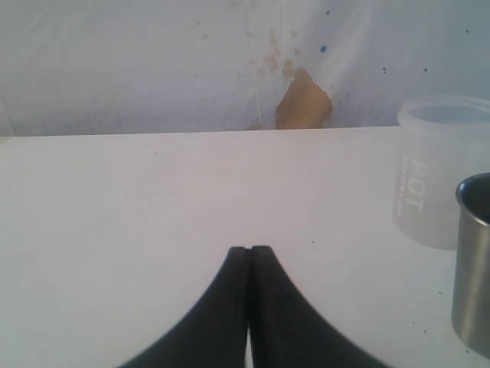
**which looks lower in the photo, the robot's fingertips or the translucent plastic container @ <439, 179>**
The robot's fingertips.

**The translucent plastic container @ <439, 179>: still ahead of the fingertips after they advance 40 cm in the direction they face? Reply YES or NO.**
NO.

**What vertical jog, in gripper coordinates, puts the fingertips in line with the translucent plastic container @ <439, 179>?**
7.0 cm down.

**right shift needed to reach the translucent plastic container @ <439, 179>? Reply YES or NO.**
YES.

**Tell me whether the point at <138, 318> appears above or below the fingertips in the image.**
Below.

